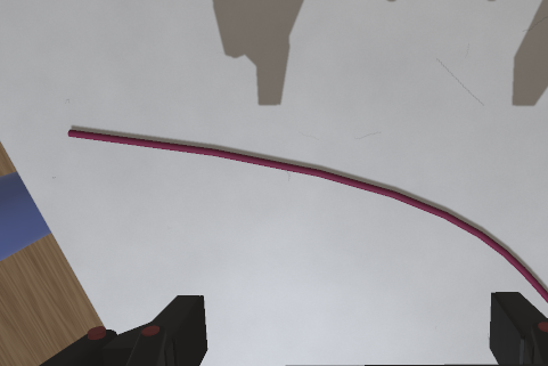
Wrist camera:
What distance is the spot at (264, 333) from the robot's fingertips (cm)? Reply in plain English.
Answer: Measured at the fingertips, my distance to the spot at (264, 333) is 12.3cm.
What about the spot at (456, 320), within 30cm of the jaw tips? (Y/N)
Answer: Y.
How much farther forward along the approach axis is the spot at (267, 257) than the fingertips (cm)? Reply in plain English.
Answer: Along the tool axis, the spot at (267, 257) sits beyond the tool tip by 9.6cm.
Is the spot at (267, 257) left or right of the gripper, and by how much (cm)? Reply in plain English.
Answer: Measured left/right from the fingertips, the spot at (267, 257) sits 4.2cm left.
